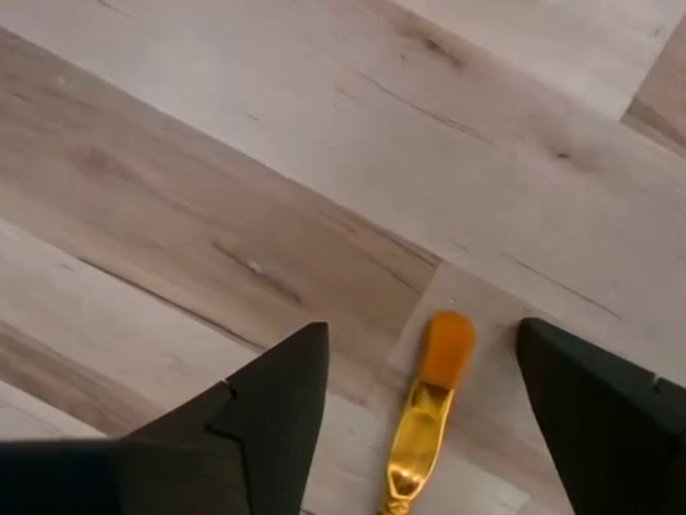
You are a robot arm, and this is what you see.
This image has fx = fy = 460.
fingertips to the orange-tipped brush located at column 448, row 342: 0.007 m
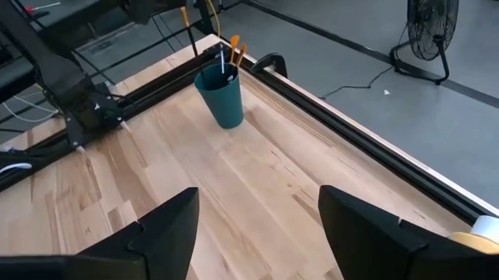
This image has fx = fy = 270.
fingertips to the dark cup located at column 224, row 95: 0.377 m
